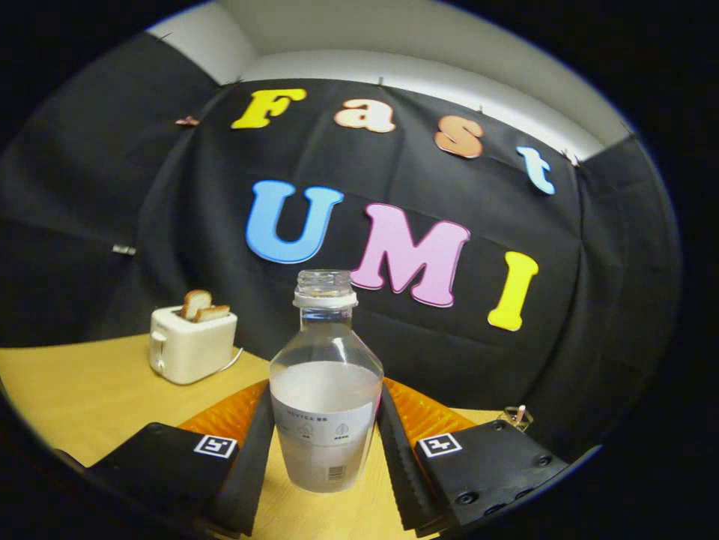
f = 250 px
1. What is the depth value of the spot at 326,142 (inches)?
I'd say 31.6 in.
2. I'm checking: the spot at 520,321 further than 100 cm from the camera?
No
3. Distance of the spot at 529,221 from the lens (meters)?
It's 0.752 m away.
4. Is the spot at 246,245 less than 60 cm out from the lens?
No
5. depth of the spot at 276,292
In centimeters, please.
It's roughly 75.4 cm from the lens.
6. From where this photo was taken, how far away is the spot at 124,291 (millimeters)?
I'd estimate 705 mm.
